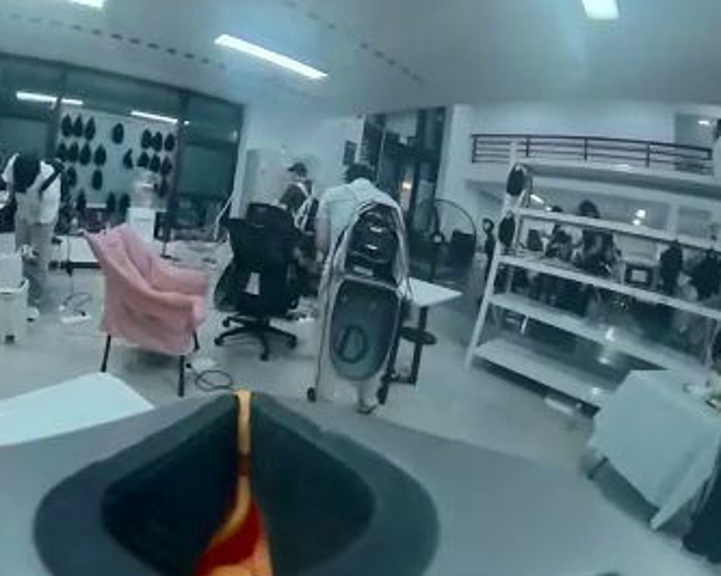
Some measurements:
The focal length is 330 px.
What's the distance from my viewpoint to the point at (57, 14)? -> It's roughly 62 in from the lens.
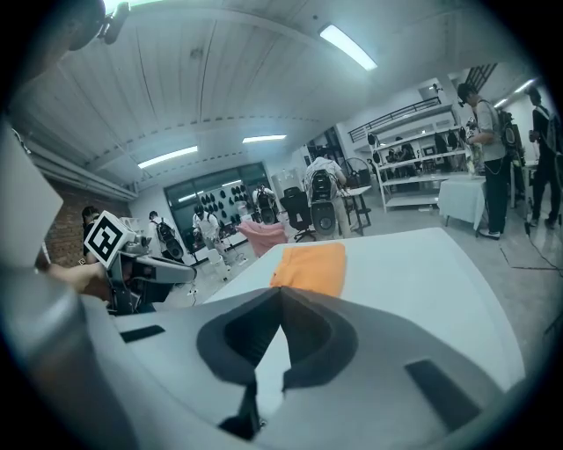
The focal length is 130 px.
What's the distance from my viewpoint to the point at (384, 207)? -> It's roughly 100 in from the lens.
